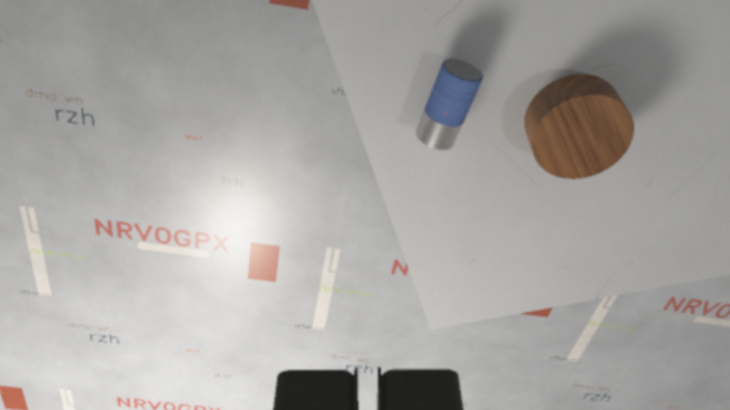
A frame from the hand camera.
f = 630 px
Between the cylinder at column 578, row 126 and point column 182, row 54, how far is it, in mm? 245 millimeters
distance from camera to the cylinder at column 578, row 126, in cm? 38.0 centimeters
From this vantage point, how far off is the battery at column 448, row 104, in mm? 373 millimeters
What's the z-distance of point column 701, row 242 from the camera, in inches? 18.6 inches
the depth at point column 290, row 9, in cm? 36.4 centimeters
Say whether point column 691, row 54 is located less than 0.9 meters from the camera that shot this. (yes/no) Yes
